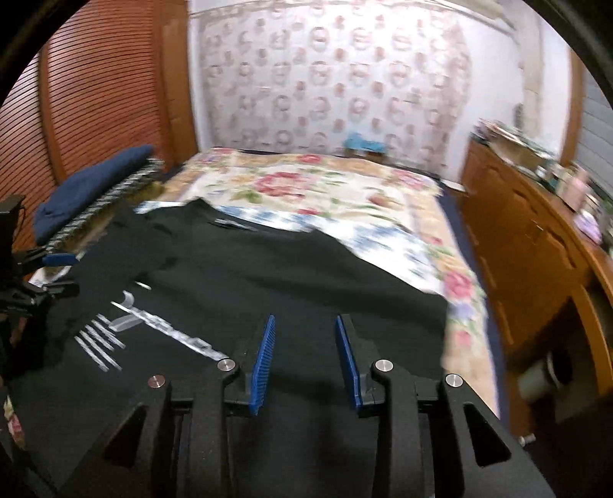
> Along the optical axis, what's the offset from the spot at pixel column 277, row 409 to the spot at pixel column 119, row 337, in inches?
1.3 in
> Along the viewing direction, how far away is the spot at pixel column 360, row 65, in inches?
50.9 in
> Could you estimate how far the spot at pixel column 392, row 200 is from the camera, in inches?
36.6 in
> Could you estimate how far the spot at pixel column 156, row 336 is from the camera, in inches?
7.0 in
